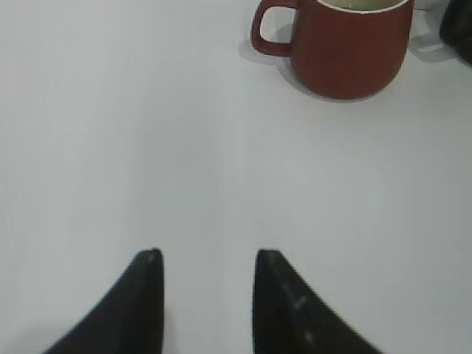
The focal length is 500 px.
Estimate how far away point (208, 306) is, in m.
0.29
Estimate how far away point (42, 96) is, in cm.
42.9
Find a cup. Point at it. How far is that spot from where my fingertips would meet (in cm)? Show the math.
Where the fingertips would meet: at (206, 299), depth: about 12.0 cm
Cup: at (347, 50), depth: about 36.4 cm
Forward = object depth - fingertip depth = 36.4 - 12.0 = 24.4 cm
Right of the fingertips: about 10.8 cm
Down from the fingertips: about -11.0 cm
Distance = sqrt(forward^2 + right^2 + down^2) = sqrt(24.4^2 + 10.8^2 + (-11.0)^2) = 28.9 cm
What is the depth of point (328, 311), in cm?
8.9
